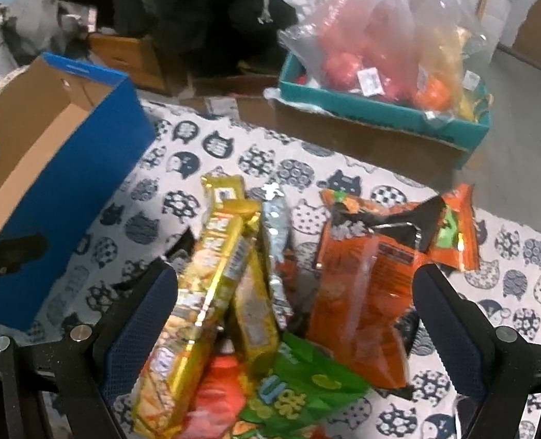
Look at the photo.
By my estimate, the green bag seen at 294,401 is 190 millimeters from the camera.
The nearer to the camera, of point 491,299 and the teal tray seen at 387,112, is point 491,299.
From the viewpoint of this photo, point 527,222 is 715 millimeters away.
Looking through the camera, point 304,125 is about 518 millimeters away.
